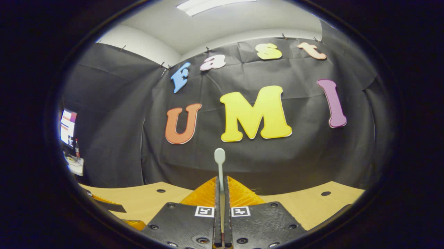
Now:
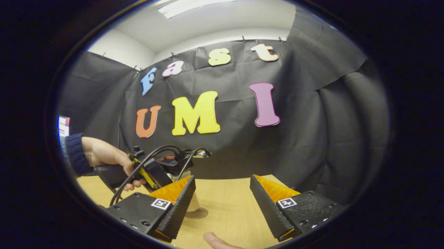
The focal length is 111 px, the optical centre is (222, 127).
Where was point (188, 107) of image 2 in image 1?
[245, 104]
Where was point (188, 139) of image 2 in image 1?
[245, 146]
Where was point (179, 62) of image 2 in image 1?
[218, 55]
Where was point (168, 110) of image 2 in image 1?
[213, 109]
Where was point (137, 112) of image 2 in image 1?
[167, 112]
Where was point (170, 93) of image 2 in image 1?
[214, 89]
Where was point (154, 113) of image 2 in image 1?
[192, 114]
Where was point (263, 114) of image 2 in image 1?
[335, 114]
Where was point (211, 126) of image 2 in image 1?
[281, 128]
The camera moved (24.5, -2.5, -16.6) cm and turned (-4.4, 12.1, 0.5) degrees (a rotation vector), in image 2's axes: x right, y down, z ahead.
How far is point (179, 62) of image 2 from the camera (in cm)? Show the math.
In image 1: (218, 55)
Lens distortion: too large to triangulate
Depth ≈ 88.5 cm
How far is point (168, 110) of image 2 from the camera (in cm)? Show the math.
In image 1: (213, 109)
Lens distortion: too large to triangulate
Depth ≈ 81.8 cm
